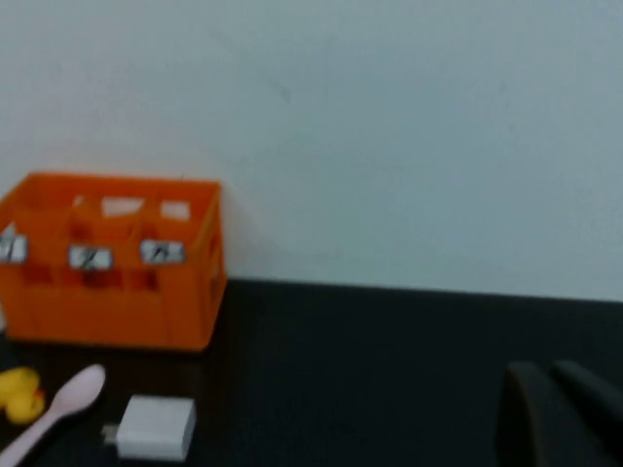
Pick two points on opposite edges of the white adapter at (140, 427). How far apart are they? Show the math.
Actual span ≈ 8.0 cm
Opposite edges: (105, 425), (193, 430)
Apparent span = sqrt((193 - 105)^2 + (430 - 425)^2) = 88 px
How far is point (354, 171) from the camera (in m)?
0.636
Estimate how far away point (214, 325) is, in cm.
63.6
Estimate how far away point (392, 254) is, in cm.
69.3
